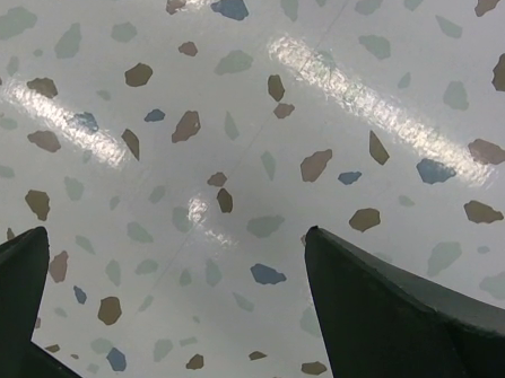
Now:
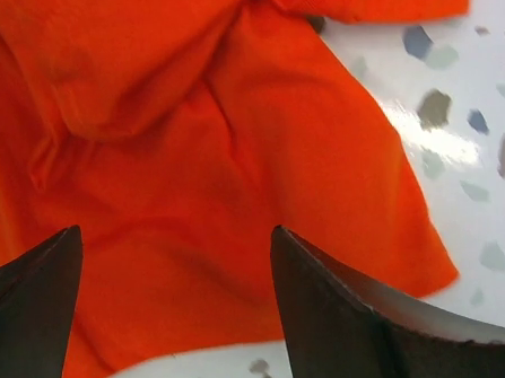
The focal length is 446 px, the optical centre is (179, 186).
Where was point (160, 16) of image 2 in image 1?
out of view
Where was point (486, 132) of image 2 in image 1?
out of view
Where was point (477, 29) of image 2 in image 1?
out of view
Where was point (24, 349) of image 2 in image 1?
on the gripper
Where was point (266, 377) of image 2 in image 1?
[222, 191]
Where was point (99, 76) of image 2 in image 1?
out of view
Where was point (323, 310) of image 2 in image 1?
on the gripper
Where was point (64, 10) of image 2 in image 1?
out of view
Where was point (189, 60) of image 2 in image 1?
out of view
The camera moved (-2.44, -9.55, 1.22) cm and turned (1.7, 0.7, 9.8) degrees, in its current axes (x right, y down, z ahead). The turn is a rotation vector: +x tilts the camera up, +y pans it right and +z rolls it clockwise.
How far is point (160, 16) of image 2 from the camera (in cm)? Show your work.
In image 1: out of view, so can't triangulate
Depth ≈ 17.7 cm
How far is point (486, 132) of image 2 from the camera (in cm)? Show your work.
In image 1: out of view, so can't triangulate
Depth ≈ 20.4 cm
